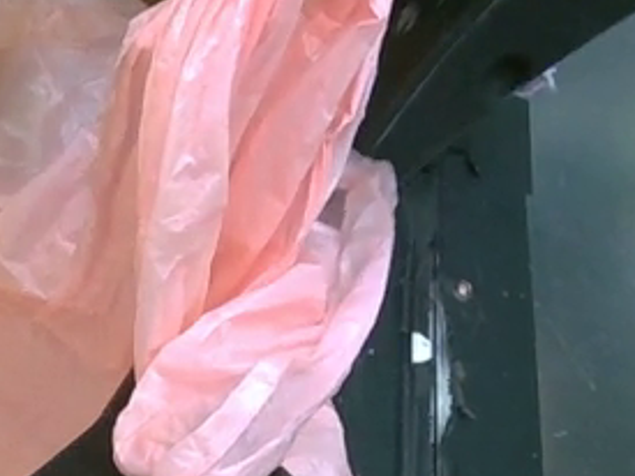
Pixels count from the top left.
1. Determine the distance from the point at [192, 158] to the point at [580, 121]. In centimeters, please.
approximately 50 cm
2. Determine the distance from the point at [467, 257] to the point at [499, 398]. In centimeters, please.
approximately 8 cm
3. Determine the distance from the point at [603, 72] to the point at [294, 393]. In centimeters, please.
approximately 55 cm
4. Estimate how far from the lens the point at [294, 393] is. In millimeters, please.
approximately 107 mm
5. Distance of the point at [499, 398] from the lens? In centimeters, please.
approximately 47 cm
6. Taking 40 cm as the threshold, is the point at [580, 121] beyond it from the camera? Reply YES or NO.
YES
